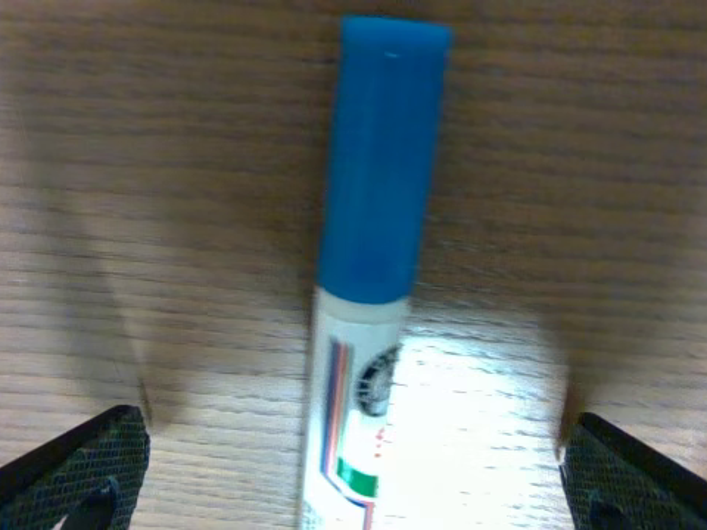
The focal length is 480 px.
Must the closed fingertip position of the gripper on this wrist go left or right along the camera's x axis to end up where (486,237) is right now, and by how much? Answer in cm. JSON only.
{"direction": "right", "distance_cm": 2.5}

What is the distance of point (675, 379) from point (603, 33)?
6.7 cm

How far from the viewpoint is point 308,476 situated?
8.9 cm

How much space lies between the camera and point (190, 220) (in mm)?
85

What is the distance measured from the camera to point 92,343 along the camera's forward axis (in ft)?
0.311

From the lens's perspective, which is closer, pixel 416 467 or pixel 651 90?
pixel 651 90

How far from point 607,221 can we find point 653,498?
43mm

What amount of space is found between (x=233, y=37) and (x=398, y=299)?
0.048 m

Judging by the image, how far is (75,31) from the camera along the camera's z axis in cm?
7.4

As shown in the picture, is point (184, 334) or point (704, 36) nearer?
point (704, 36)

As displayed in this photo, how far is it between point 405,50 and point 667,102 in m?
0.045

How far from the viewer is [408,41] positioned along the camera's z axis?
0.062 m

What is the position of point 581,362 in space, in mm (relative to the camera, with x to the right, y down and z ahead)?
(44, 19, 93)

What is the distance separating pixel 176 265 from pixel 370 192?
42 mm

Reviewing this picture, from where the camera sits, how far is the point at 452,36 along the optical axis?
72mm

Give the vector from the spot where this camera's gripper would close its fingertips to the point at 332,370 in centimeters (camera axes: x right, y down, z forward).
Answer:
(-0.2, -1.7, -1.7)

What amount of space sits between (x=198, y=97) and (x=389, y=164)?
34 mm

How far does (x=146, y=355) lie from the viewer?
0.313 feet

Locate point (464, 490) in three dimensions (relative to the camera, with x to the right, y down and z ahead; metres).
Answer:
(0.025, 0.050, 0.106)

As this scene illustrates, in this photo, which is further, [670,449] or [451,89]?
[670,449]

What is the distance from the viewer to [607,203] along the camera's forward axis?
0.081 metres

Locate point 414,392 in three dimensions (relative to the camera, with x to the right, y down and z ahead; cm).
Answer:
(1.2, 2.6, 9.7)

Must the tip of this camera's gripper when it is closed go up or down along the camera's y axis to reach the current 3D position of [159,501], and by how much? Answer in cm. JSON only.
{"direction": "down", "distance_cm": 2.1}

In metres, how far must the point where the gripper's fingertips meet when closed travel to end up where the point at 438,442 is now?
0.020

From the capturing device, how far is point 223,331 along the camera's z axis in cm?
9.3
